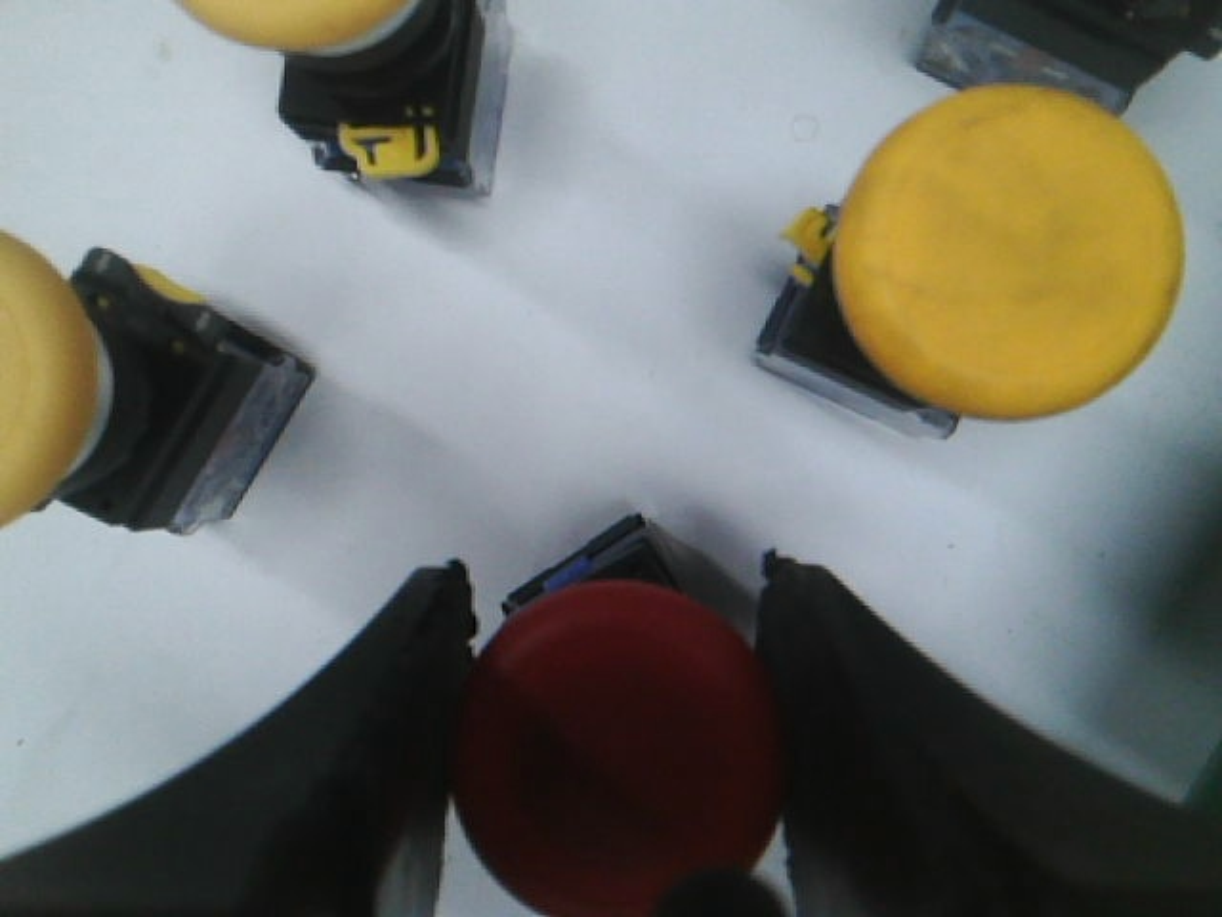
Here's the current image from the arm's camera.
Estimate the camera's range to the yellow button @ column 1007, row 256. Answer: approximately 105 mm
Based on this photo, what's the distance between the yellow button @ column 1007, row 256 and the red button @ column 617, row 755? Answer: approximately 69 mm
Determine the physical width of the yellow button @ column 1007, row 256. Answer: approximately 38 mm
How much distance separates the camera from the red button @ column 617, row 755? Answer: approximately 101 mm
